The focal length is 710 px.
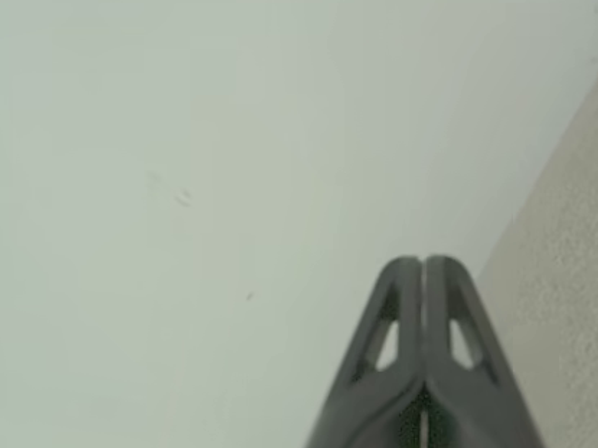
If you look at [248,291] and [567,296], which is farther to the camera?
[248,291]

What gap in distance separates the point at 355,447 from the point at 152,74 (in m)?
0.617

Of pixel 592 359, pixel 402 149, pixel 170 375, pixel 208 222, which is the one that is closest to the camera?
pixel 592 359

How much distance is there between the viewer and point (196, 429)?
0.934 m

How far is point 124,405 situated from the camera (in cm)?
92.9

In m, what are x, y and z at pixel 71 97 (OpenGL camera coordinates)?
(-0.204, 0.116, -0.680)

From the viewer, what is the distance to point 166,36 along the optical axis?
0.627 meters

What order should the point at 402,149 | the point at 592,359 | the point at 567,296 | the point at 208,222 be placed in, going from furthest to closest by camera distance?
the point at 208,222
the point at 402,149
the point at 567,296
the point at 592,359

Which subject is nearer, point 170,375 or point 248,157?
point 248,157

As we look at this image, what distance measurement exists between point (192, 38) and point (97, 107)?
12.1cm

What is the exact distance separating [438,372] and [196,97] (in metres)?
0.601

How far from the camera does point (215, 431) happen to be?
3.055 feet

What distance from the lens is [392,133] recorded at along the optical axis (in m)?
0.638

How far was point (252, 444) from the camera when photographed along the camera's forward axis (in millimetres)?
933

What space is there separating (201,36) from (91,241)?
0.272 m

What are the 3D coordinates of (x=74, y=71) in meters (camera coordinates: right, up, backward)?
(-0.198, 0.136, -0.665)

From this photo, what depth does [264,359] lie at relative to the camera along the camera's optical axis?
83.5 centimetres

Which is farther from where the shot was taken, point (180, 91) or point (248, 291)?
point (248, 291)

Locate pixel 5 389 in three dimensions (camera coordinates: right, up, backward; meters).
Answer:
(-0.369, -0.210, -0.950)

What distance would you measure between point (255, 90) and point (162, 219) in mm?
183

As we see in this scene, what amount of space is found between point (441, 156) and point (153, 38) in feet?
0.890

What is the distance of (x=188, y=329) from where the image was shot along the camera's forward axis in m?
0.828

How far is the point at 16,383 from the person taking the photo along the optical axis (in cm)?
93.9
